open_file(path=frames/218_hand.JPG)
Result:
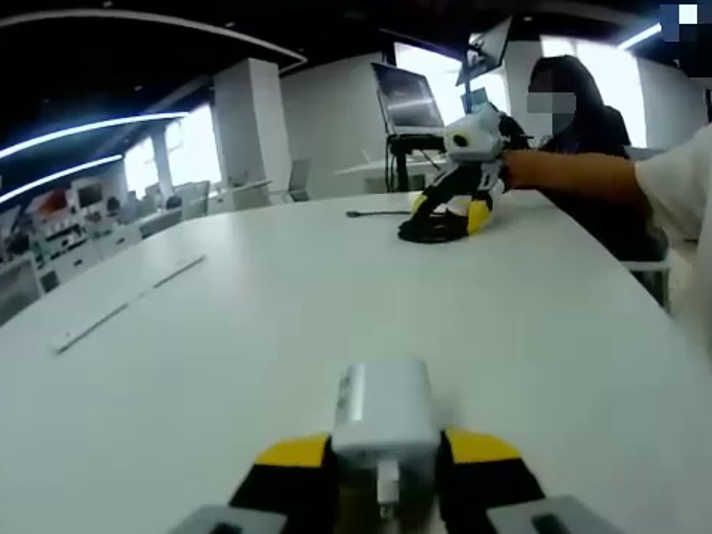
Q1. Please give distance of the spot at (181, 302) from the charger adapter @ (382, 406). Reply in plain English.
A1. The actual distance between the spot at (181, 302) and the charger adapter @ (382, 406) is close to 30.1 centimeters.

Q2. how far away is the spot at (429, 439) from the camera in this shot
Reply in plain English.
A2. From the viewpoint of this photo, the spot at (429, 439) is 8.8 centimeters away.

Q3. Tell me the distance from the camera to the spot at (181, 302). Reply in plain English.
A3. The distance between the lens and the spot at (181, 302) is 31.9 centimeters.

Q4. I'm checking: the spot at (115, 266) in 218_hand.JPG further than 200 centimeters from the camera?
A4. no

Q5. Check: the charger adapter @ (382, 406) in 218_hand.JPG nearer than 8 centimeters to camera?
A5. no

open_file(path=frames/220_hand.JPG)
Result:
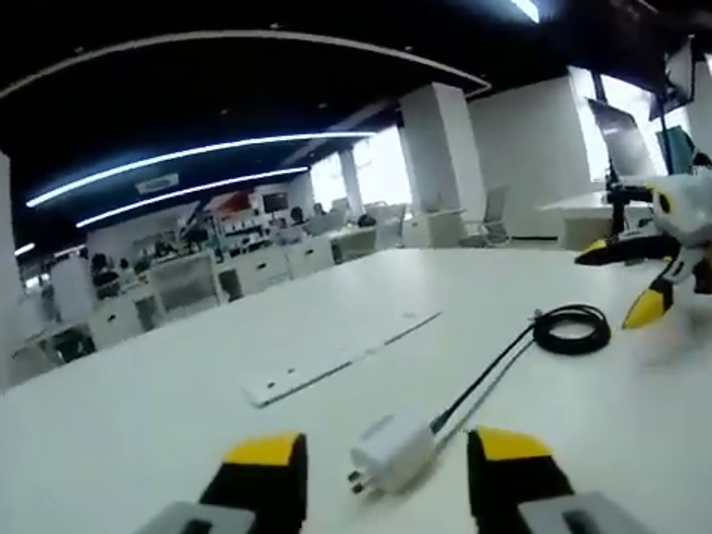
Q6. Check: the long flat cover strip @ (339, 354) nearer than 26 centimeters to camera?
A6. no

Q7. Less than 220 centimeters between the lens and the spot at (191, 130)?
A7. no

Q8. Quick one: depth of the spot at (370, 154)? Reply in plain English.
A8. The estimated depth of the spot at (370, 154) from the camera is 595.6 centimeters.

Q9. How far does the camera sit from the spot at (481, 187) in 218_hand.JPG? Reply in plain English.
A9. From where the picture was taken, the spot at (481, 187) in 218_hand.JPG is about 39.6 centimeters away.

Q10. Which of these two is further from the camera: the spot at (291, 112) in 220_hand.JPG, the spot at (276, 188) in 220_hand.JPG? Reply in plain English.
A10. In terms of distance to the camera, between the spot at (291, 112) in 220_hand.JPG and the spot at (276, 188) in 220_hand.JPG the larger belongs to the spot at (276, 188) in 220_hand.JPG.

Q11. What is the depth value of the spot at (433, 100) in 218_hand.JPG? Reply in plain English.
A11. Looking through the camera, the spot at (433, 100) in 218_hand.JPG is about 96.4 centimeters away.

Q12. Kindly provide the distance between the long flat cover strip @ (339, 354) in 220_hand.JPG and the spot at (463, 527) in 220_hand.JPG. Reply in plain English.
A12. Going straight from the long flat cover strip @ (339, 354) in 220_hand.JPG to the spot at (463, 527) in 220_hand.JPG covers 28.2 centimeters.

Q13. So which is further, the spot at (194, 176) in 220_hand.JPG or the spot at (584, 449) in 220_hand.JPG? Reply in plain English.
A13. Depth comparison of the spot at (194, 176) in 220_hand.JPG and the spot at (584, 449) in 220_hand.JPG: the farther is the spot at (194, 176) in 220_hand.JPG.

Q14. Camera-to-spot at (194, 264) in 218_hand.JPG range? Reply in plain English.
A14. The range from the camera to the spot at (194, 264) in 218_hand.JPG is 46.2 centimeters.

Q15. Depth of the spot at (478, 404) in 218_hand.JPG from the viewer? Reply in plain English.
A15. Along the camera's viewing axis, the spot at (478, 404) in 218_hand.JPG is 13.0 centimeters out.

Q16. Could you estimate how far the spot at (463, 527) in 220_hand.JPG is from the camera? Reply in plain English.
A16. The camera depth at the spot at (463, 527) in 220_hand.JPG is 12.4 centimeters.

